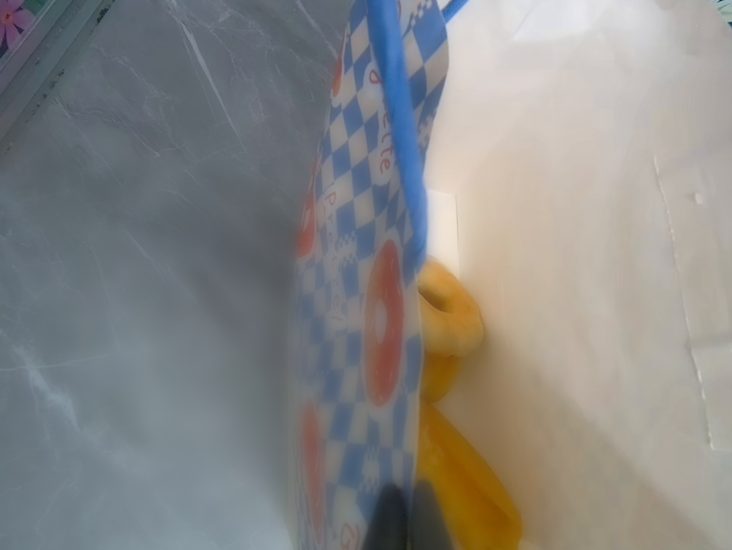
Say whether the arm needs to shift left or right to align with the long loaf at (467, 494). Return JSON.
{"answer": "right"}
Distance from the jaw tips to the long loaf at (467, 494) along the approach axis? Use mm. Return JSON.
{"answer_mm": 103}
